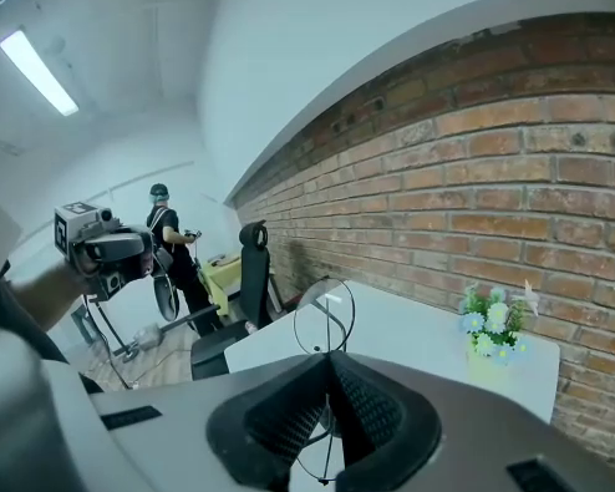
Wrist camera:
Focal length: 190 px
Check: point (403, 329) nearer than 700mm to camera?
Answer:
yes
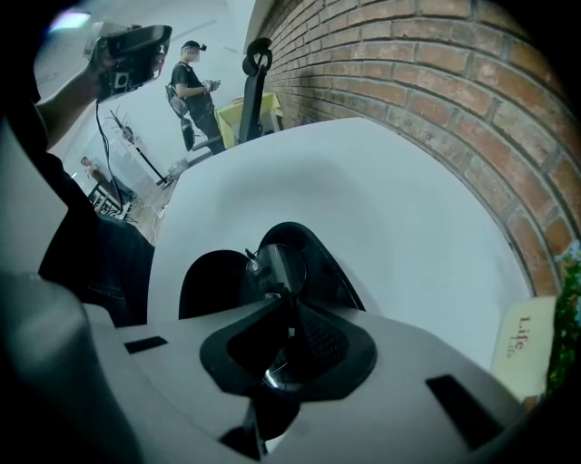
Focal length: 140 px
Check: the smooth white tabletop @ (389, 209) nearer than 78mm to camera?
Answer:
no
